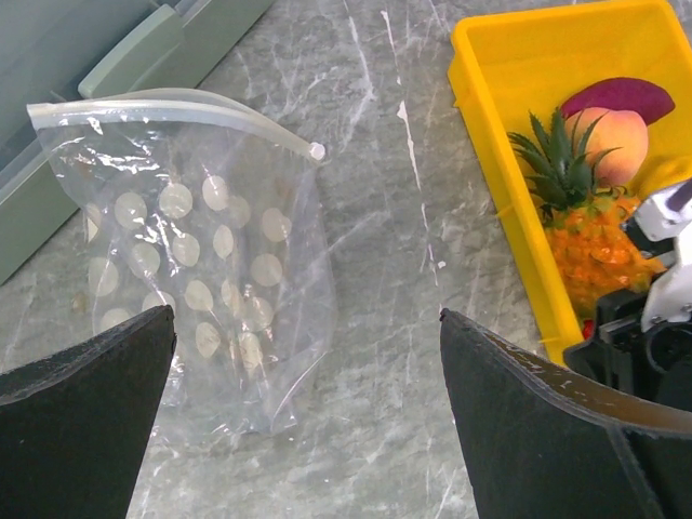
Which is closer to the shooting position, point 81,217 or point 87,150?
point 87,150

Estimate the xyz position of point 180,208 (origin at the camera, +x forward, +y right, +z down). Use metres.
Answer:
(0.378, -0.137, -0.042)

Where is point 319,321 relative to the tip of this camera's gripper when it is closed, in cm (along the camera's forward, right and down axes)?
(26.7, -1.1, 3.7)

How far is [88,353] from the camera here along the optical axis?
0.101 metres

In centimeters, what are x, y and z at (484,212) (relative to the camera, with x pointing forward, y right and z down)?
(47.2, 13.8, -4.7)

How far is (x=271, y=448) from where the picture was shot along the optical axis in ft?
1.257

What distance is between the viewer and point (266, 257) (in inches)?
16.58

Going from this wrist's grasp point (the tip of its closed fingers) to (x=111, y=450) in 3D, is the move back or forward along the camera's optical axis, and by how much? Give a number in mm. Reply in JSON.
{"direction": "back", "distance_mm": 45}

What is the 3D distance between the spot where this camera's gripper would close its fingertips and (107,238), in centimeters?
24.3

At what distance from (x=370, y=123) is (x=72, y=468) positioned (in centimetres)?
43.4

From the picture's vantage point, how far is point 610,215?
395mm

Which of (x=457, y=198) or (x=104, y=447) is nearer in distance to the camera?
(x=104, y=447)

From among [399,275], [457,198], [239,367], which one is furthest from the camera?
[457,198]

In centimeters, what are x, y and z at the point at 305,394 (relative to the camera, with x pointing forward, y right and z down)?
(39.8, -3.5, 11.5)

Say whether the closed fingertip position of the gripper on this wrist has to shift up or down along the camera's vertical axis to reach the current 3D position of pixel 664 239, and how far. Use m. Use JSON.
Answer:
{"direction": "up", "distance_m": 0.029}

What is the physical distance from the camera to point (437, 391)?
1.372 feet

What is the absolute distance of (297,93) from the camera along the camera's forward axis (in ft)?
1.544

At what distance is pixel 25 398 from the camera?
75 millimetres

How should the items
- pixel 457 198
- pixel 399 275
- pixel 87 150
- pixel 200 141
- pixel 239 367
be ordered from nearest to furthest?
1. pixel 87 150
2. pixel 200 141
3. pixel 239 367
4. pixel 399 275
5. pixel 457 198

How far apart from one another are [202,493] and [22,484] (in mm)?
336

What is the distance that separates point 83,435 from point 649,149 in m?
0.567

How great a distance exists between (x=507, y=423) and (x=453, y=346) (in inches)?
1.54

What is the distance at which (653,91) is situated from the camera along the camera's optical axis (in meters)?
0.467

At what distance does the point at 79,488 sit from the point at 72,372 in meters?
0.023

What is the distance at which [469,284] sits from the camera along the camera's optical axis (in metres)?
0.449

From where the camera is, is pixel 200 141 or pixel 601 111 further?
pixel 601 111
